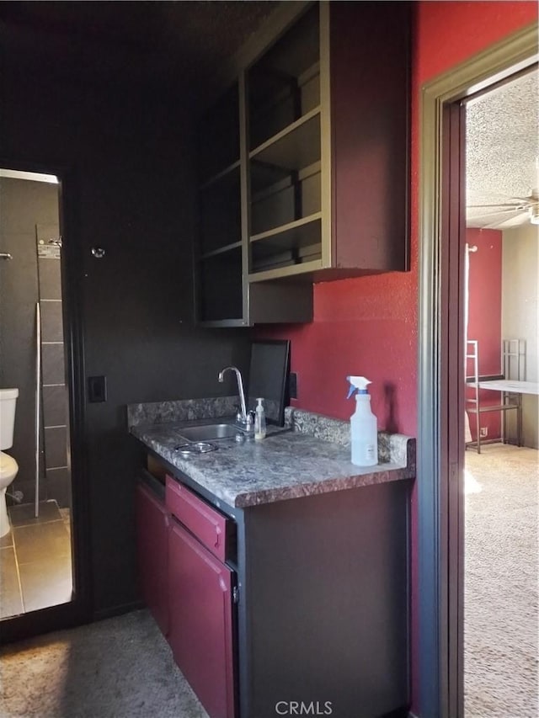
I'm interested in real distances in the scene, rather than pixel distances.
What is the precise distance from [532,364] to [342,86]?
4.95m

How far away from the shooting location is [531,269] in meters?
5.42

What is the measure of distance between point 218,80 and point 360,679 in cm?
226

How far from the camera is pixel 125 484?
232 centimetres

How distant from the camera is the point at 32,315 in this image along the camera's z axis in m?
3.67

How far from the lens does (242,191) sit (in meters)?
1.96

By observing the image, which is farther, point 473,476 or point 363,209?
point 473,476

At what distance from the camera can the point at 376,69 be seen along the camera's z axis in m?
1.52

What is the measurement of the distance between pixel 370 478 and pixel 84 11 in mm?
1756

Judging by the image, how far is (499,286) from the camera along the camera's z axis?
18.8 ft

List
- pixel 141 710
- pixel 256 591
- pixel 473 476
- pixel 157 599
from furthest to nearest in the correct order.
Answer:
1. pixel 473 476
2. pixel 157 599
3. pixel 141 710
4. pixel 256 591

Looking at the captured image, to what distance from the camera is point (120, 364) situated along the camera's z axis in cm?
229

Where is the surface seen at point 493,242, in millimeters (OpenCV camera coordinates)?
(2539, -1319, 5699)

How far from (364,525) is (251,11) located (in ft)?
5.61

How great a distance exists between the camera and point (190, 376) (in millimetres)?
2467

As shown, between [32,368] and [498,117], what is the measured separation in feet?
11.1

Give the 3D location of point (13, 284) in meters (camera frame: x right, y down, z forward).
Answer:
(-1.84, -0.54, 3.61)

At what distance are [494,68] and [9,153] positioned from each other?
182 cm

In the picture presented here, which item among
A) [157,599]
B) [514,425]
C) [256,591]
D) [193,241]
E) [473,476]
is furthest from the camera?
[514,425]

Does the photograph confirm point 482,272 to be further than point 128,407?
Yes

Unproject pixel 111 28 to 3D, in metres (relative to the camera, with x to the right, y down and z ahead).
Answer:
(-0.54, -1.14, 1.73)

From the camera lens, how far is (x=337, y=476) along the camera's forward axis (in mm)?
1503

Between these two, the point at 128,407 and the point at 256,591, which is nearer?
the point at 256,591
